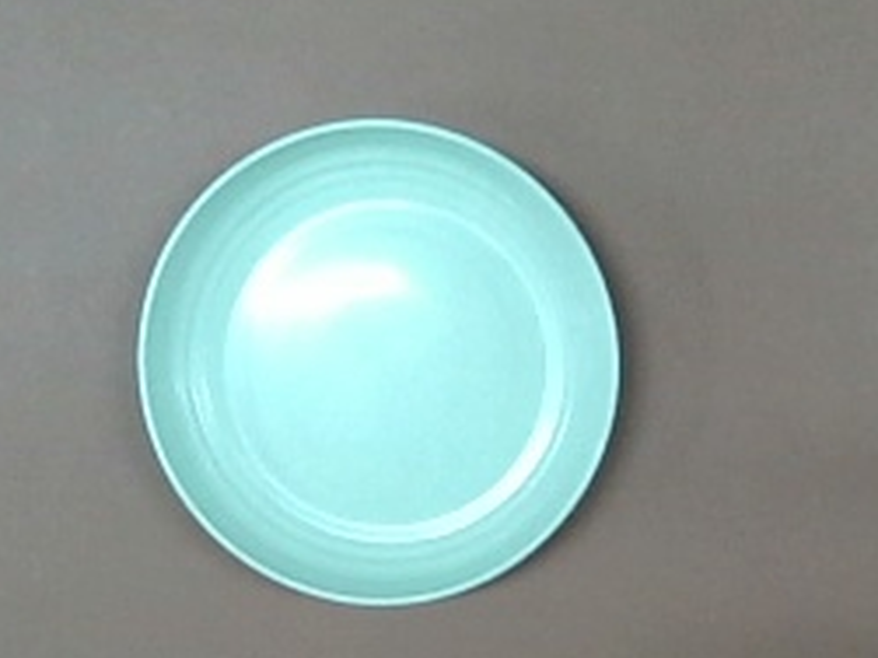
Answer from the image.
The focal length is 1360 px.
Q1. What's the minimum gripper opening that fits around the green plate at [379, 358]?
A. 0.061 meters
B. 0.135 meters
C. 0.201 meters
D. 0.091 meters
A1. C

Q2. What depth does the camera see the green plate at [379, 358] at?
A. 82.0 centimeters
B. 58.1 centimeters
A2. B

